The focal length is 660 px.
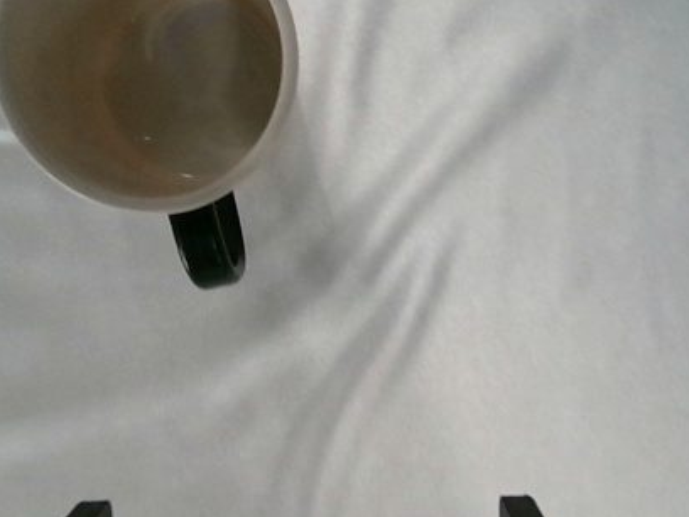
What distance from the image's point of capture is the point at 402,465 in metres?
0.300

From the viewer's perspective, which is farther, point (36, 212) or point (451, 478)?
point (451, 478)

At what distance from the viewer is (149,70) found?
0.267 m

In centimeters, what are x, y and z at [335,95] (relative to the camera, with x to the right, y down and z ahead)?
(-0.4, -6.9, 27.8)

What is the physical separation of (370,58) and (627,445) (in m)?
0.213

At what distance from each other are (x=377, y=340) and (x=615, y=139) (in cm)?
13.7

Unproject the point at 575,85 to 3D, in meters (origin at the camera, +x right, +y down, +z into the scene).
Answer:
(0.100, -0.075, 0.282)

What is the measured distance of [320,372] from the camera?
293mm

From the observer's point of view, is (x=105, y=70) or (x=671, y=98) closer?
(x=105, y=70)

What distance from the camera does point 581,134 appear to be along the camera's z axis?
0.935 feet

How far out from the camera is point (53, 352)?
28.5 centimetres

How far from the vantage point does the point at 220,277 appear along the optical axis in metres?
0.244

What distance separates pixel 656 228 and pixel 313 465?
18.9cm

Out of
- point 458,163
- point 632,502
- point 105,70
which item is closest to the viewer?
point 105,70

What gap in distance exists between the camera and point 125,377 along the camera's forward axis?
289 mm

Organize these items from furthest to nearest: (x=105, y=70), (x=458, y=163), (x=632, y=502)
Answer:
1. (x=632, y=502)
2. (x=458, y=163)
3. (x=105, y=70)

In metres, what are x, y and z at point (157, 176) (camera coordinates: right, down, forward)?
(-0.075, -0.033, 0.264)

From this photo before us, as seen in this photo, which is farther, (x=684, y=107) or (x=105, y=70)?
(x=684, y=107)

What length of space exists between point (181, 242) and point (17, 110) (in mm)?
67

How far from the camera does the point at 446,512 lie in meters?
0.304

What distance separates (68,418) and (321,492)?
0.389ft

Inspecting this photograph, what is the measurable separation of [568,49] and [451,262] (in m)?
0.104

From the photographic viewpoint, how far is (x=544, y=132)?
284 millimetres
